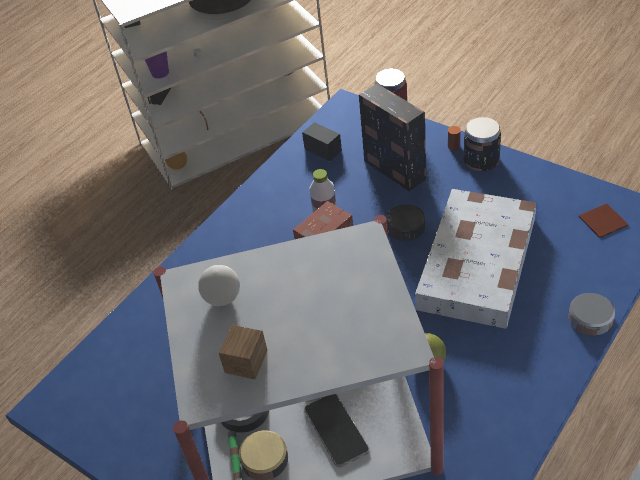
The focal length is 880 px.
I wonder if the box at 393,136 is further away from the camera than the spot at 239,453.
yes
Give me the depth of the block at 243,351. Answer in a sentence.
From the lens, the block at 243,351 is about 130 cm away.
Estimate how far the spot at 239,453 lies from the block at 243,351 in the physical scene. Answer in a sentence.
The Euclidean distance from the block at 243,351 to the spot at 239,453 measures 34 cm.
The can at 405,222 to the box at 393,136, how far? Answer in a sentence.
The distance from the can at 405,222 to the box at 393,136 is 20 cm.
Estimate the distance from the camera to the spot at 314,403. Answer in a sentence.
Seen from the camera, the spot at 314,403 lies at a depth of 164 cm.
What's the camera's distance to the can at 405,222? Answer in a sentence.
The z-distance from the camera to the can at 405,222 is 192 cm.
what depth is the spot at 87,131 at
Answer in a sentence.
The depth of the spot at 87,131 is 353 cm.
